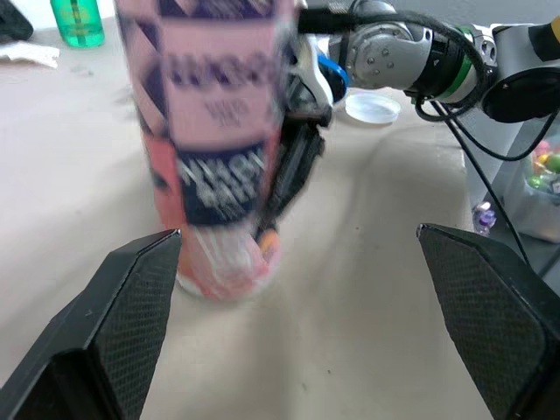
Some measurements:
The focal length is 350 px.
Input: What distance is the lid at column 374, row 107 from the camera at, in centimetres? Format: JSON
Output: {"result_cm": 45.4}
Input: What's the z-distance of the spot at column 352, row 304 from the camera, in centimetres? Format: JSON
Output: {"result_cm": 19.7}
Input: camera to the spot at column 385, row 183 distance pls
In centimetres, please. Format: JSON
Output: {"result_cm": 30.6}
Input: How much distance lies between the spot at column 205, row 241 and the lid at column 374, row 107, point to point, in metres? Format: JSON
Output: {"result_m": 0.363}
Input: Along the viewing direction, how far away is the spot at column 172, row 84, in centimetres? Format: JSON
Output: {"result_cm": 11.3}
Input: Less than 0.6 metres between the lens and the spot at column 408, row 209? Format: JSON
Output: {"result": true}
